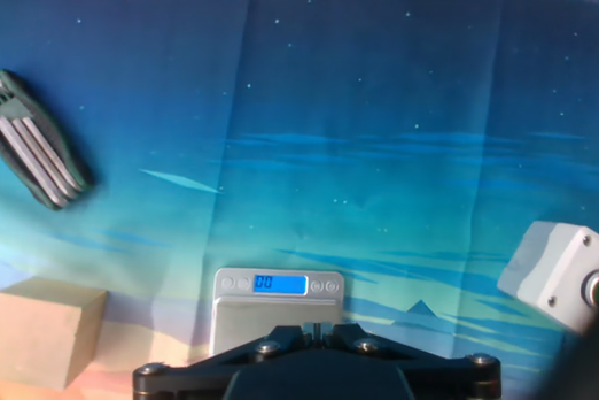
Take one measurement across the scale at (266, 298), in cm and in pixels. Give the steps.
Physical size ≈ 10.4 cm
Opposite edges: (212, 311), (342, 311)
Size in the image = 342 − 212 = 130 px
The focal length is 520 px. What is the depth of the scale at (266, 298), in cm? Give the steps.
Depth = focal length × physical size / size in the image = 520 × 10.4 / 130 = 41.6 cm
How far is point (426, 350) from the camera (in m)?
0.443
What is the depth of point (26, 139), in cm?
39.2
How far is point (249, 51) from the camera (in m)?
0.428
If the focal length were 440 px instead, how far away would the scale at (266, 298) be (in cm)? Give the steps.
Depth = focal length × physical size / size in the image = 440 × 10.4 / 130 = 35.2 cm
